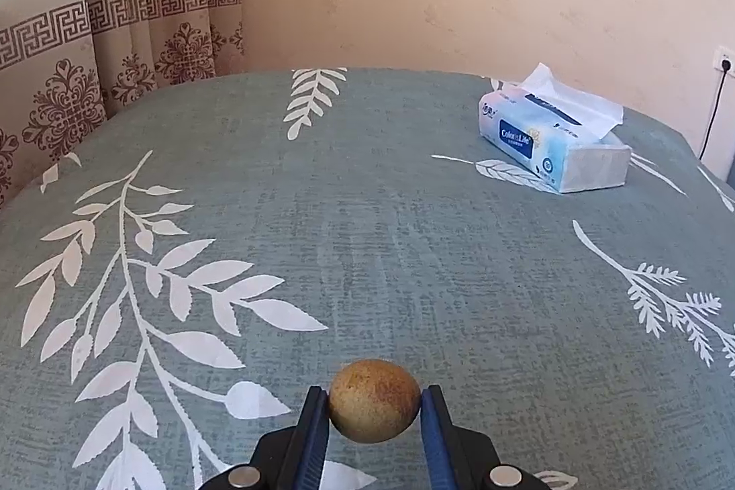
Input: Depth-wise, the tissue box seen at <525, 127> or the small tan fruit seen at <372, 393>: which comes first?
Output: the small tan fruit
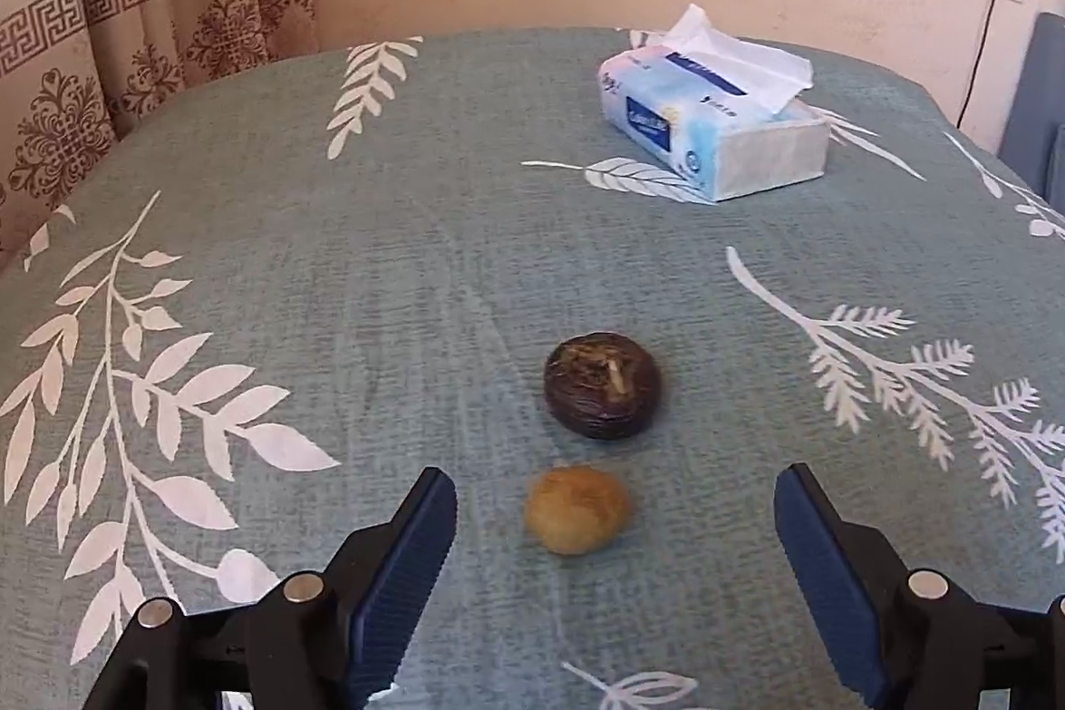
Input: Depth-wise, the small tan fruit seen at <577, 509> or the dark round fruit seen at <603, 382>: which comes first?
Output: the small tan fruit
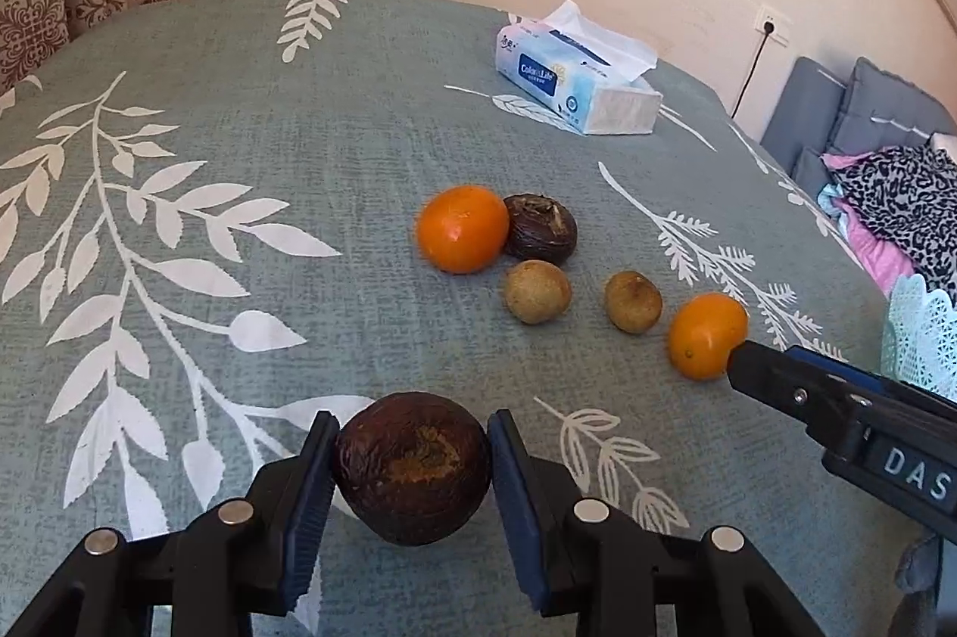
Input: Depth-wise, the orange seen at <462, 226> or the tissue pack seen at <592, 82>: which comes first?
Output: the orange
